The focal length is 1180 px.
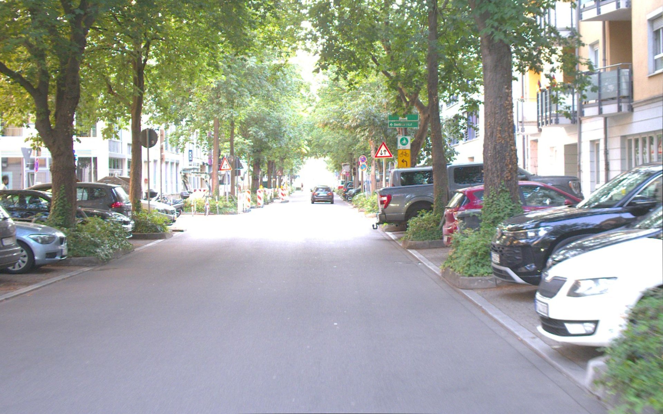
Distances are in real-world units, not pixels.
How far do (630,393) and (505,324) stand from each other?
5501 millimetres

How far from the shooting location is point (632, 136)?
34.2m

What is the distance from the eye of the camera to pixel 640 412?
23.4 ft

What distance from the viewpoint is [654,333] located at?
24.6 ft

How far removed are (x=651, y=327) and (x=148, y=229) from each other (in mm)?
27513

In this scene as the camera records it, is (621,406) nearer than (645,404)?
No

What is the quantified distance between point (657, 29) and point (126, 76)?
1784 cm

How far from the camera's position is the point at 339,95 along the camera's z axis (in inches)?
2498

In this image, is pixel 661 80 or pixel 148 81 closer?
pixel 661 80

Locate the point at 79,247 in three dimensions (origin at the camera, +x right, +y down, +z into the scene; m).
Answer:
(-4.83, 0.86, 22.90)

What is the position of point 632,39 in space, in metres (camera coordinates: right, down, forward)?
(9.04, -4.84, 35.24)

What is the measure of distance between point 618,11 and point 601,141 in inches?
225

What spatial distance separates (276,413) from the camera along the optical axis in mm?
7968

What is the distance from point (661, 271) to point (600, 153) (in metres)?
29.4

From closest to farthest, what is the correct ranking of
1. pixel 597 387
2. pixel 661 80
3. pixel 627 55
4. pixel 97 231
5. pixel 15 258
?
pixel 597 387 < pixel 15 258 < pixel 97 231 < pixel 661 80 < pixel 627 55

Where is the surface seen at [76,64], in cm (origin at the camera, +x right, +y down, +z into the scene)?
(-558, -305, 2615)

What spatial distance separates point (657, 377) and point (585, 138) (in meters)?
33.6

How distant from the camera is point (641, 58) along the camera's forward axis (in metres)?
35.2

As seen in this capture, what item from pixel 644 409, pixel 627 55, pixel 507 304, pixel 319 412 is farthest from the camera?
pixel 627 55

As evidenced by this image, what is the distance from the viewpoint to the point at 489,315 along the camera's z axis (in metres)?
14.2

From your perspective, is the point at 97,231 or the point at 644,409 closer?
the point at 644,409

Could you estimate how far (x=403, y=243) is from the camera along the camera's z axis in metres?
30.5

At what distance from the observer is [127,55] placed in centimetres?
3188
